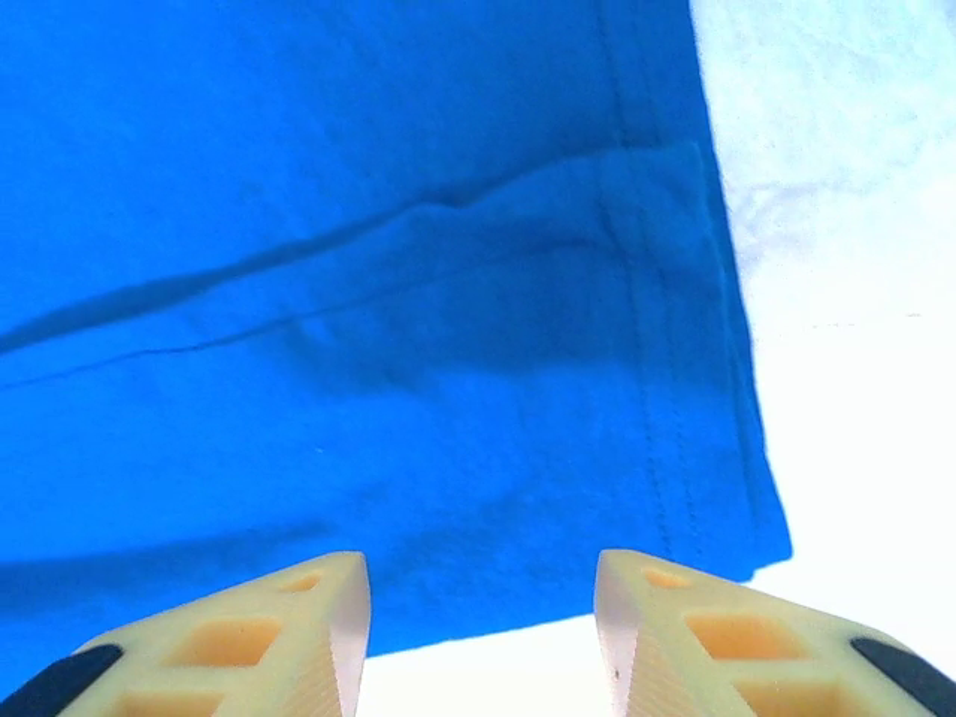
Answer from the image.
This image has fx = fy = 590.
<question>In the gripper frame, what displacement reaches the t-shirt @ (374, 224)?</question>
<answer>left: 2.3 centimetres / up: 4.3 centimetres / forward: 5.9 centimetres</answer>
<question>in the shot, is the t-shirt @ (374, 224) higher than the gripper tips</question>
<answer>yes</answer>
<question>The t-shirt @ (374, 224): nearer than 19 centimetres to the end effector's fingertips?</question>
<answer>yes</answer>
